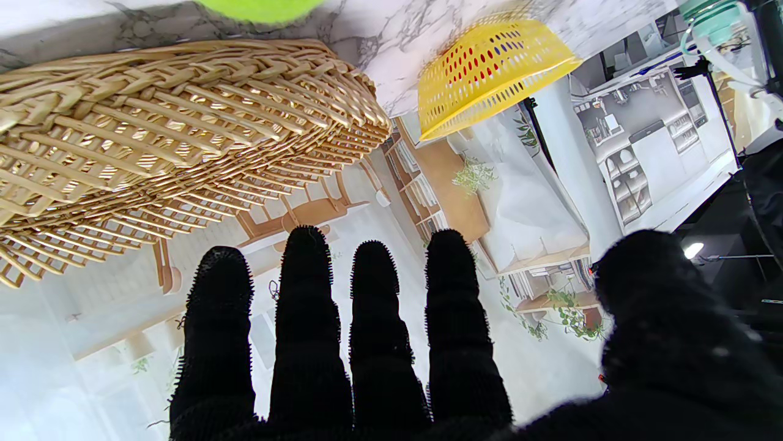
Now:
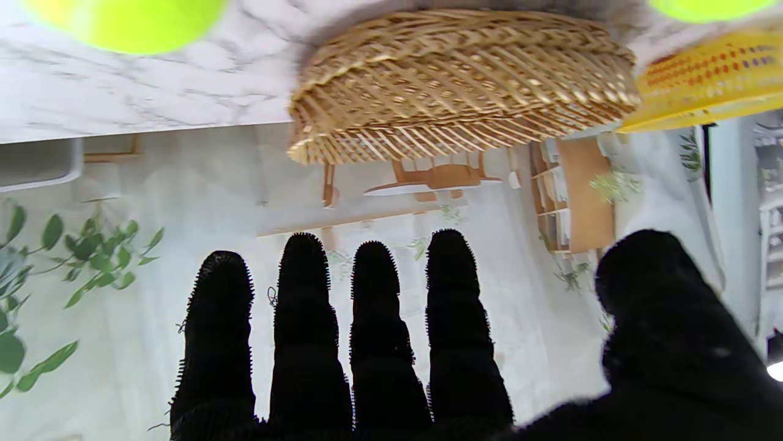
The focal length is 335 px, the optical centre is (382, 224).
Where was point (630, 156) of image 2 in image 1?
[479, 148]
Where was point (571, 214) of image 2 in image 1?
[445, 214]
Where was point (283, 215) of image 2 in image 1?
[108, 320]
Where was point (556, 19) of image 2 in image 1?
[234, 46]
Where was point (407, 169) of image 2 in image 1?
[259, 221]
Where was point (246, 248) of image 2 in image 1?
[62, 381]
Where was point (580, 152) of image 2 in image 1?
[435, 156]
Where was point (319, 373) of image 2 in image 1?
on the gripper
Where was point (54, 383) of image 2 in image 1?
out of view
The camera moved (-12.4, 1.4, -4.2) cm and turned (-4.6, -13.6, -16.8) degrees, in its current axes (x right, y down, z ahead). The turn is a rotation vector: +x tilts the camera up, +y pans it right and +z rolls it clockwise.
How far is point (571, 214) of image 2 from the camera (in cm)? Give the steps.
Same point in image 1: (445, 214)
Lens distortion: small
Without the rotation = (445, 214) rotated by (4.6, 13.6, 16.8) degrees = (536, 218)
Parallax in x = 536 - 571 = -35 px
Pixels from centre = 536 - 382 = 154 px
Depth = (focal length * move right - pixels from centre * move ahead) / parallax = (335 * (-12.4) - 154 * (-4.2)) / (-35) = (-4154 - (-646.8)) / (-35) = -3507.2 / (-35) = 100.2 cm
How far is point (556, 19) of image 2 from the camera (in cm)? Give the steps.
Same point in image 1: (234, 46)
Lens distortion: small
Without the rotation = (234, 46) rotated by (4.6, 13.6, 16.8) degrees = (375, -3)
Parallax in x = 375 - 556 = -181 px
Pixels from centre = 375 - 382 = -7 px
Depth = (focal length * move right - pixels from centre * move ahead) / parallax = (335 * (-12.4) - (-7) * (-4.2)) / (-181) = (-4154 - 29.4) / (-181) = -4183.4 / (-181) = 23.1 cm
